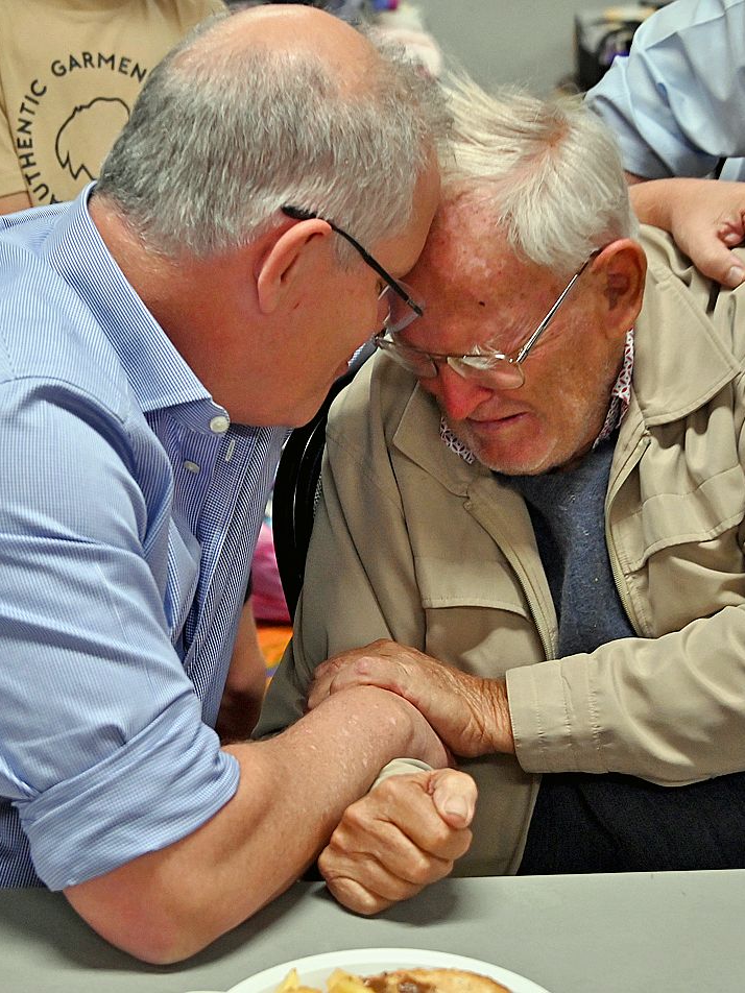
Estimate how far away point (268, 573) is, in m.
3.369
